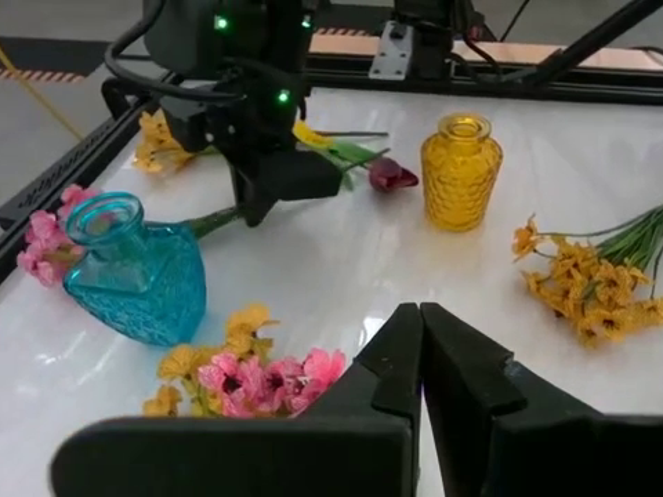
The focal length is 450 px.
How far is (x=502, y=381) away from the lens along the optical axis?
0.211 feet

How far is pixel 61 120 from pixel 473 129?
8.492ft

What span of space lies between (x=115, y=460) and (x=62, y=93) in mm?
3117

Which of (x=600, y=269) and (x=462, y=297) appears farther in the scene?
(x=462, y=297)

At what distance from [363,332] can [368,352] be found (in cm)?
29.4

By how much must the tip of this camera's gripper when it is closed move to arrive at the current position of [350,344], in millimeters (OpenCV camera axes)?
(-5, 57, 254)

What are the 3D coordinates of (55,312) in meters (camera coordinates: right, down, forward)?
(-0.240, 0.056, 0.413)

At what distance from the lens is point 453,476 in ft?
0.242

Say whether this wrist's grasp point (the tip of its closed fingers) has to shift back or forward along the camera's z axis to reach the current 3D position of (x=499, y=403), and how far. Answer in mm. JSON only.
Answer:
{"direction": "back", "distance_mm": 49}

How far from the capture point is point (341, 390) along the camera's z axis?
0.065 m

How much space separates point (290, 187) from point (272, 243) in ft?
0.335

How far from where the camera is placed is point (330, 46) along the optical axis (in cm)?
71.7

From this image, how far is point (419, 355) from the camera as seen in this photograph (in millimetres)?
77

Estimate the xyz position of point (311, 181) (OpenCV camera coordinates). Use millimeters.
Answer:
(-15, -54, 366)

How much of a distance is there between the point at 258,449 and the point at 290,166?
347 millimetres

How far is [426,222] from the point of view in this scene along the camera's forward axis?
445 millimetres

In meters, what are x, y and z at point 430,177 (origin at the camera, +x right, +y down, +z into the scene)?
(0.090, -0.065, 0.401)

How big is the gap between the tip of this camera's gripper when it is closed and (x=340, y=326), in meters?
0.270

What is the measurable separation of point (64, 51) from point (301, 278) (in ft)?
10.957

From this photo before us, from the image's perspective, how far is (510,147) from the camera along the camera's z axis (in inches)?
20.39

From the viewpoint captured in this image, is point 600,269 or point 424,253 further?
point 424,253

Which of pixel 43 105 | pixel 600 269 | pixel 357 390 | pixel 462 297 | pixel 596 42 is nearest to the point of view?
pixel 357 390

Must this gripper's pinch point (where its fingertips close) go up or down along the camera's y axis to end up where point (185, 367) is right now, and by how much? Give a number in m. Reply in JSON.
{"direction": "down", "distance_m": 0.059}

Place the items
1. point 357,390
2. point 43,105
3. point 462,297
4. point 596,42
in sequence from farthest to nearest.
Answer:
point 43,105, point 596,42, point 462,297, point 357,390

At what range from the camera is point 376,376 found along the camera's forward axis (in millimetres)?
69

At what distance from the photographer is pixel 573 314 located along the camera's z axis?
0.335 metres

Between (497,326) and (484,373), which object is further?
(497,326)
